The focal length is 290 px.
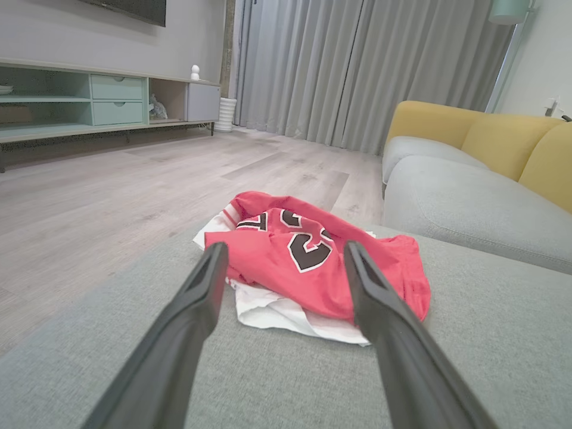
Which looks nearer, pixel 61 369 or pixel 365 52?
pixel 61 369

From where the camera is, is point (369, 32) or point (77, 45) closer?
point (77, 45)

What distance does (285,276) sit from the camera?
0.838 ft

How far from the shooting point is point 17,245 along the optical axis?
2.917ft

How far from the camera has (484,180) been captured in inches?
43.50

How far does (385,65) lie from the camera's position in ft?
10.972

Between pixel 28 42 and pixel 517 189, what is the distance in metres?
2.493

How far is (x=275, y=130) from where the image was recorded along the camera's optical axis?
3945 mm

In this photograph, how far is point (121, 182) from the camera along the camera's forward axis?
1.497m

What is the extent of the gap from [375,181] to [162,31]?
2180 millimetres

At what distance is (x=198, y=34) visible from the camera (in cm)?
290.8

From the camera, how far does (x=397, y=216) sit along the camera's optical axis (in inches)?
36.09

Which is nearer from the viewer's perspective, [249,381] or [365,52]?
[249,381]

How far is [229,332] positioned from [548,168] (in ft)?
5.238

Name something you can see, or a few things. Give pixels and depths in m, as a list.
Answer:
- jersey [313, 263]: 0.282 m

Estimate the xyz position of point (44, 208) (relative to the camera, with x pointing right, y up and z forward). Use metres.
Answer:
(-0.959, 0.023, 1.121)

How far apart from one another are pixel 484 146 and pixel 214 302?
244.0 centimetres

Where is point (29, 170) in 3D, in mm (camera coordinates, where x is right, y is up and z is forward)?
(-1324, 231, 1456)
